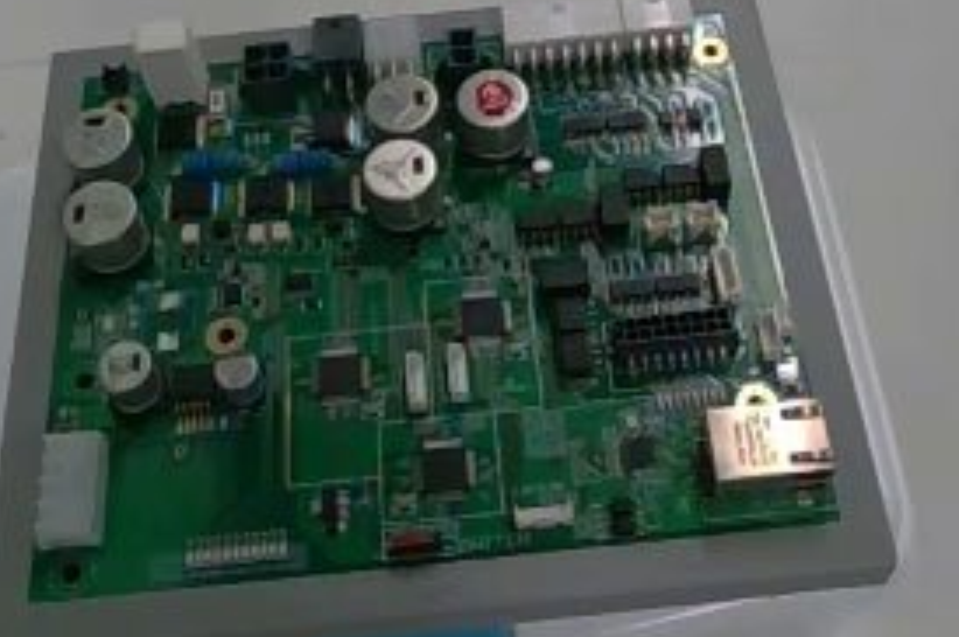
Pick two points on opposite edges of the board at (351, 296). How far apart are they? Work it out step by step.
Real size ≈ 17.2 cm
Opposite edges: (57, 325), (778, 254)
Size in pixels = √((778 - 57)² + (325 - 254)²) = 724 px
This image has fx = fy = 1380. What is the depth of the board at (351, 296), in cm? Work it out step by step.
Depth = focal length × real size / size in pixels = 1380 × 17.2 / 724 = 32.8 cm
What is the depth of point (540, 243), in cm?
33.2
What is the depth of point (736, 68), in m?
0.359
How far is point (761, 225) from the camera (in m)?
0.330
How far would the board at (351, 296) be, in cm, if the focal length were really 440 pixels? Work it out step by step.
Depth = focal length × real size / size in pixels = 440 × 17.2 / 724 = 10.5 cm
